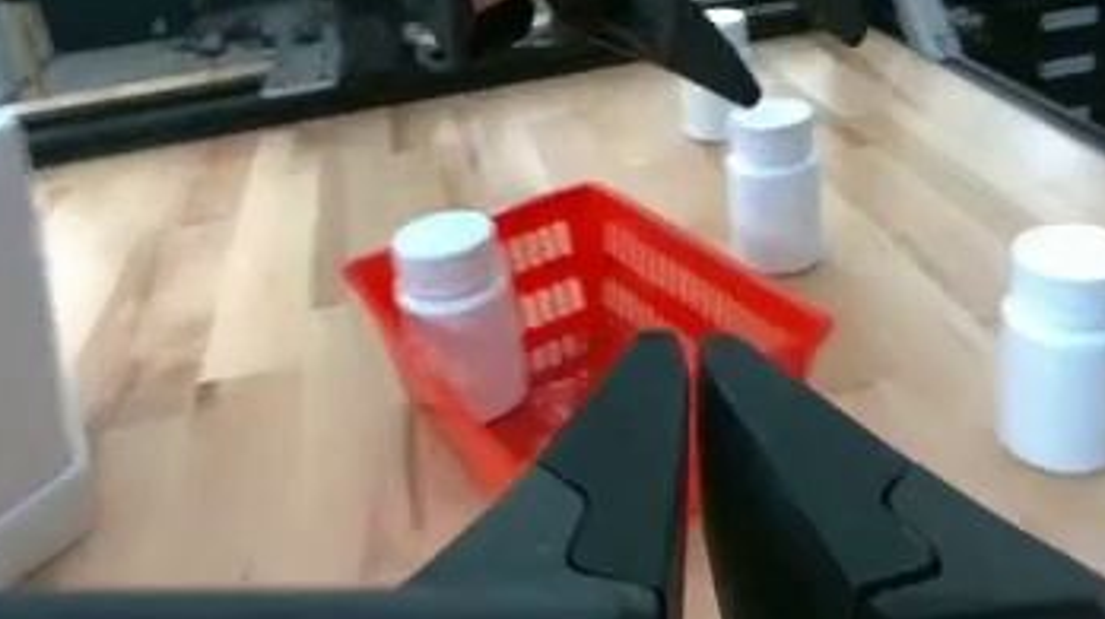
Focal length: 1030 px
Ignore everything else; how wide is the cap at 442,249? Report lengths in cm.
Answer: roughly 3.6 centimetres
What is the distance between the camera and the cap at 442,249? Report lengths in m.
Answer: 0.359 metres, roughly.
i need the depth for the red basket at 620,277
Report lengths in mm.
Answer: 410 millimetres from the camera.
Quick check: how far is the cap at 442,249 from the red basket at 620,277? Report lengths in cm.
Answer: Straight line: 8.3 centimetres.
